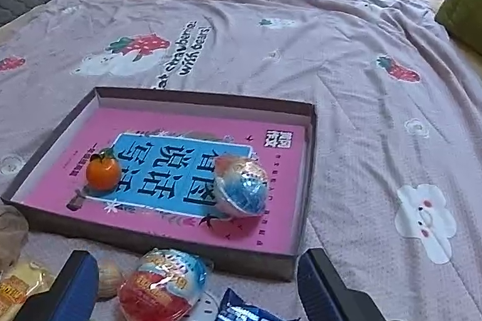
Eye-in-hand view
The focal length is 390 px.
Prompt: In a y-up frame laid over the photo, is the y component of the offset vector from the blue wrapped ball at <241, 190> toward the yellow snack pack positive or negative?
Response: negative

Prompt: Treating the picture as a map oriented with south at the top, which is further south: the walnut or the blue wrapped ball at <241, 190>?
Response: the blue wrapped ball

Prompt: If both were identical tools, which would look larger to this wrist camera, the red wrapped ball at <164, 289> or the tangerine at <103, 171>?
Response: the red wrapped ball

Prompt: In 'from the camera, the walnut is on the ___ of the blue wrapped ball at <241, 190>', which option is incorrect, left or right?
Response: right

Prompt: Suppose a toss meant for the yellow snack pack hit the tangerine at <103, 171> instead. Did it go wide to the right or left of the target, as seen by the camera?
Response: right

Prompt: Coming at the yellow snack pack from the side opposite the blue wrapped ball at <241, 190>: is that the right or left in the camera image?
Response: left

